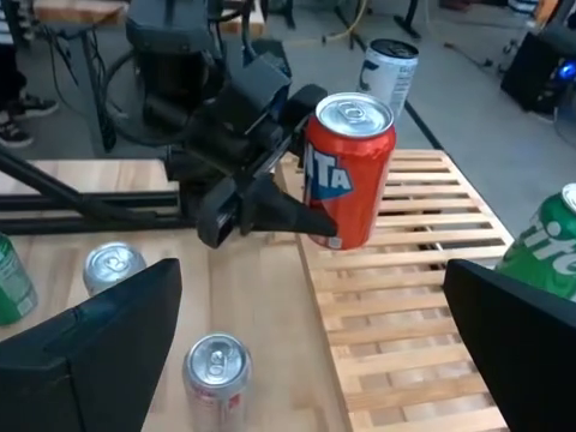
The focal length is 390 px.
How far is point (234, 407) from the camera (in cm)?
36.2
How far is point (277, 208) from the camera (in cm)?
31.1
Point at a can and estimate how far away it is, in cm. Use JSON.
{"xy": [349, 162], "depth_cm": 27.2}
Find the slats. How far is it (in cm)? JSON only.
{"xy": [409, 288], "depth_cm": 38.5}
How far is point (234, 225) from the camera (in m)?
0.319
